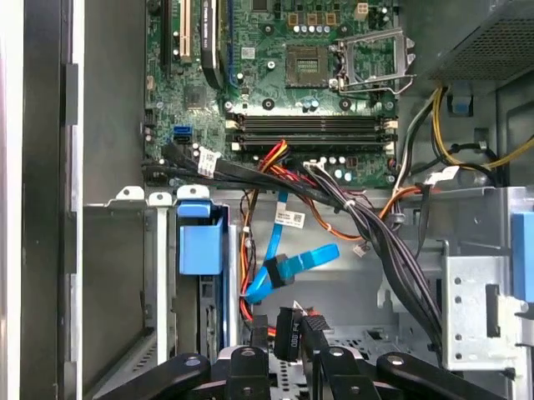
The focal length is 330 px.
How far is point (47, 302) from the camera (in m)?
0.16
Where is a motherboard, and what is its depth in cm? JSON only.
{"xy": [247, 74], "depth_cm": 32.1}
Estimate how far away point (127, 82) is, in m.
0.28
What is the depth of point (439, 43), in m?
0.26
